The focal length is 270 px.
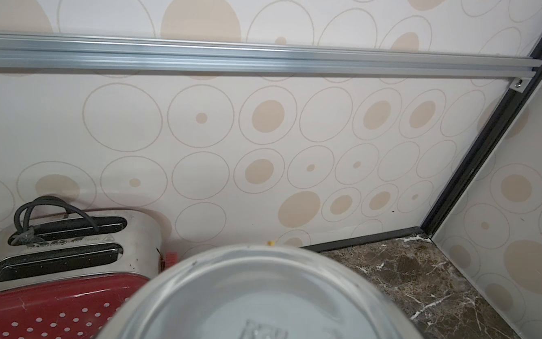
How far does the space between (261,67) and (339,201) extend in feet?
1.270

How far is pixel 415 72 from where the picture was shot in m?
0.468

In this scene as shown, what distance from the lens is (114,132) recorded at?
1.296 ft

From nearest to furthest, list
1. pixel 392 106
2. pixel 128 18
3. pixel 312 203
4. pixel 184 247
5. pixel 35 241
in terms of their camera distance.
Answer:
pixel 128 18 → pixel 35 241 → pixel 392 106 → pixel 184 247 → pixel 312 203

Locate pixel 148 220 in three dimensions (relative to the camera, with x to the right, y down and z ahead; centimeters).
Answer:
(-21.0, 8.3, 45.5)

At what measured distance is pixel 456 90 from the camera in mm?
570

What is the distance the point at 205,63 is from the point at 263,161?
21.8cm

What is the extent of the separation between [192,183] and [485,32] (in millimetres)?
588

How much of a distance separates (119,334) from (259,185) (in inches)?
18.81

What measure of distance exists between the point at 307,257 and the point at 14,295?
0.388 meters

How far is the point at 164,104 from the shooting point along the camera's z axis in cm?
39.7

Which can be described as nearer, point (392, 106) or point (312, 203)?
point (392, 106)

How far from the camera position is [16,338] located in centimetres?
30.8

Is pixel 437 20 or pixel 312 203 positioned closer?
pixel 437 20

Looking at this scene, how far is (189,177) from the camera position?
0.485 metres

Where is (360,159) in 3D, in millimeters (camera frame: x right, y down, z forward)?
(191, -21, 598)

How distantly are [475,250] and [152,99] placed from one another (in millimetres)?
823

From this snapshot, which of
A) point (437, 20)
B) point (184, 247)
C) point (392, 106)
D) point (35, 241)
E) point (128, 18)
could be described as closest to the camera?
point (128, 18)

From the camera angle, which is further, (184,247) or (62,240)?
(184,247)

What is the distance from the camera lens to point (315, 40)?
41.6 cm

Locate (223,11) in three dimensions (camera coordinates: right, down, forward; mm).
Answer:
(-63, -192, 353)

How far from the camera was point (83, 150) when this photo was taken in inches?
15.51

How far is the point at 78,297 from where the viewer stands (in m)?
0.318
